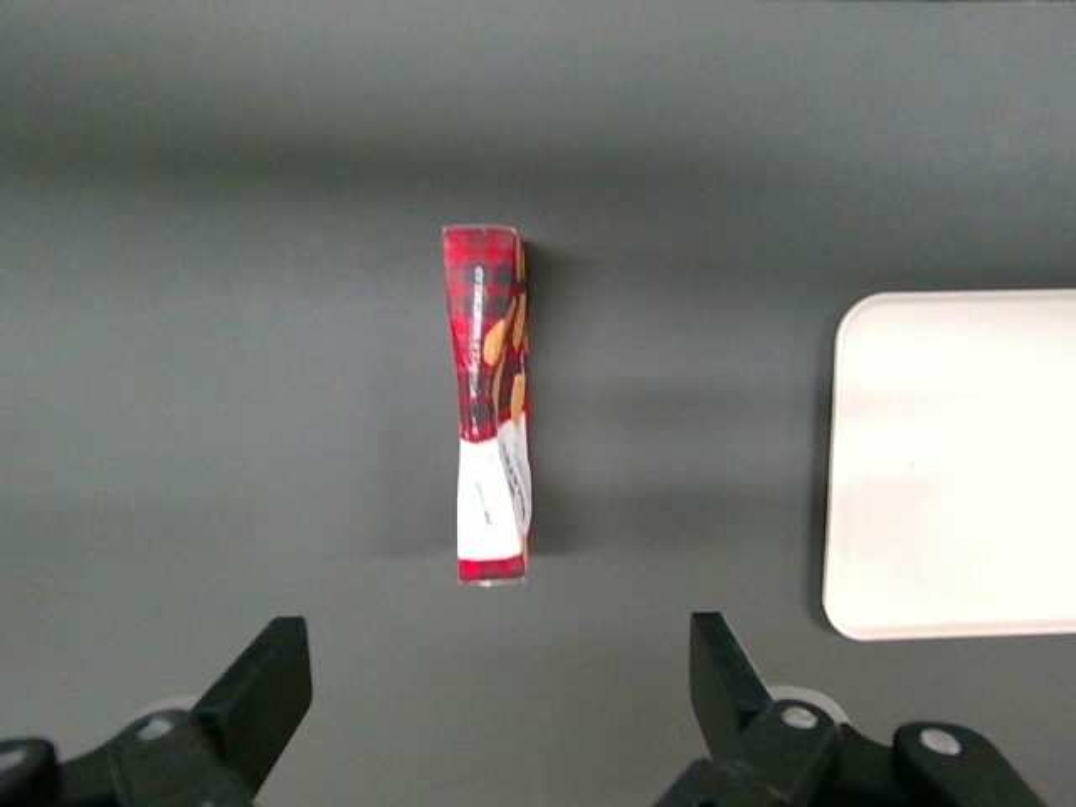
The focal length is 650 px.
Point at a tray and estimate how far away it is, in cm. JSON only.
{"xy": [959, 463], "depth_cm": 49.2}
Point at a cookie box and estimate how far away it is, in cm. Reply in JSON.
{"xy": [491, 429], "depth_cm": 37.5}
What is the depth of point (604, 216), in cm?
46.0
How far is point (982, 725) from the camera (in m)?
0.530
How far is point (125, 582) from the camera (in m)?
0.491
